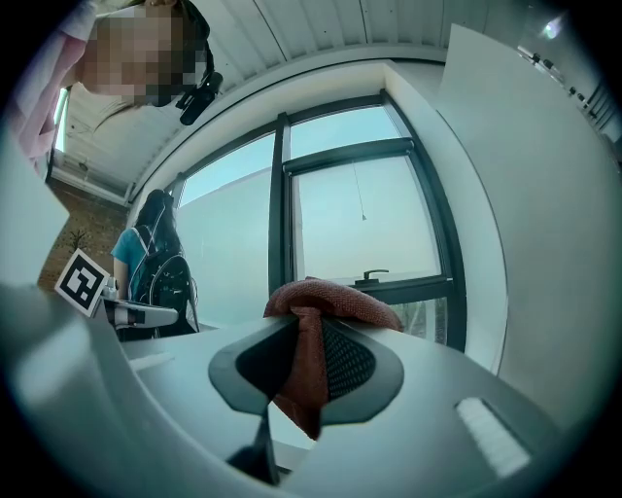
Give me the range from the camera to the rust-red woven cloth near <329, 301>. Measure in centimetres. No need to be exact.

9

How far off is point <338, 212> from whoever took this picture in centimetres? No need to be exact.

84

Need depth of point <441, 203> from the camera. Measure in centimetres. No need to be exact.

57

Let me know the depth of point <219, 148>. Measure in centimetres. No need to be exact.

135

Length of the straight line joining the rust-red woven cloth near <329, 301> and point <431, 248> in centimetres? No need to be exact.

84

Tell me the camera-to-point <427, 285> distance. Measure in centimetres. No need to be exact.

57

